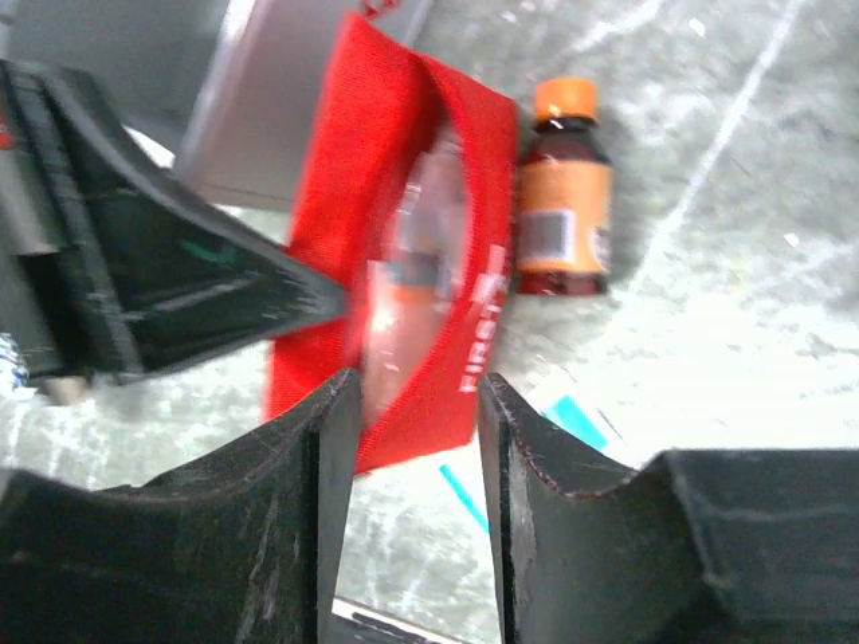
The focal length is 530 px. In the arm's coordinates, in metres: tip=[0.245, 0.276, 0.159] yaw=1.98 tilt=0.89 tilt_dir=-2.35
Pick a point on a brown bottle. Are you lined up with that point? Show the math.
Brown bottle: at (565, 173)
Going straight down, the gripper lands at: (548, 330)
Error right in the image ≈ 0.016 m
Error up in the image ≈ 0.074 m
Image right, in the arm's axes = (cos(yaw), sin(yaw)) = (cos(1.98), sin(1.98)) = (-0.398, 0.917)
Image up, in the arm's axes = (-sin(yaw), cos(yaw)) = (-0.917, -0.398)
Move = error right × image right + error up × image up = 0.016 × (-0.398, 0.917) + 0.074 × (-0.917, -0.398) = (-0.074, -0.015) m
New position = tip + move = (0.245, 0.276) + (-0.074, -0.015) = (0.171, 0.261) m
Distance to move = √((-0.074)² + (-0.015)²) = 0.076 m
Lined up (within 0.02 m)? 0.076 ≥ 0.02, so no
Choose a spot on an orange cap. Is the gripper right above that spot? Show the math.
Orange cap: at (559, 97)
Going straight down, the gripper lands at: (548, 330)
Error right in the image ≈ 0.010 m
Error up in the image ≈ 0.111 m
Image right, in the arm's axes = (cos(yaw), sin(yaw)) = (cos(1.98), sin(1.98)) = (-0.398, 0.917)
Image up, in the arm's axes = (-sin(yaw), cos(yaw)) = (-0.917, -0.398)
Move = error right × image right + error up × image up = 0.010 × (-0.398, 0.917) + 0.111 × (-0.917, -0.398) = (-0.106, -0.035) m
New position = tip + move = (0.245, 0.276) + (-0.106, -0.035) = (0.139, 0.241) m
Distance to move = √((-0.106)² + (-0.035)²) = 0.112 m
Lined up (within 0.02 m)? 0.112 ≥ 0.02, so no
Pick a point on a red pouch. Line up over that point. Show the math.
Red pouch: at (385, 97)
Going straight down, the gripper lands at: (548, 330)
Error right in the image ≈ -0.031 m
Error up in the image ≈ 0.091 m
Image right, in the arm's axes = (cos(yaw), sin(yaw)) = (cos(1.98), sin(1.98)) = (-0.398, 0.917)
Image up, in the arm's axes = (-sin(yaw), cos(yaw)) = (-0.917, -0.398)
Move = error right × image right + error up × image up = -0.031 × (-0.398, 0.917) + 0.091 × (-0.917, -0.398) = (-0.071, -0.065) m
New position = tip + move = (0.245, 0.276) + (-0.071, -0.065) = (0.174, 0.211) m
Distance to move = √((-0.071)² + (-0.065)²) = 0.096 m
Already lined up (within 0.02 m)? 0.096 ≥ 0.02, so no
